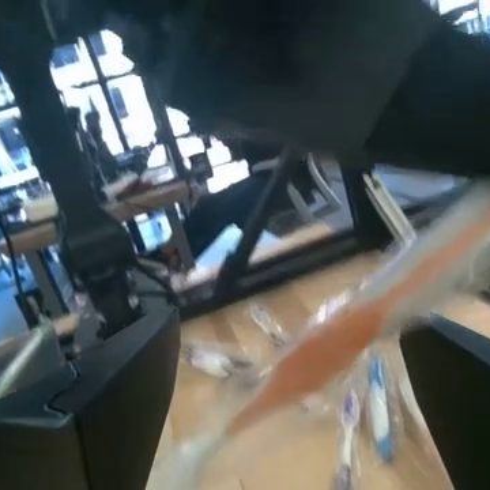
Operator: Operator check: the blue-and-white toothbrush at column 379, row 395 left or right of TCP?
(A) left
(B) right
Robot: (B)
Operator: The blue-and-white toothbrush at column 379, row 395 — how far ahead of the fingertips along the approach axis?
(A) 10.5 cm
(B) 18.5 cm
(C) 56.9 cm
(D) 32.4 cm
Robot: (B)
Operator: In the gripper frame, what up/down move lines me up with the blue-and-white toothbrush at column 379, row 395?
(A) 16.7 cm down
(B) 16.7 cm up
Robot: (A)
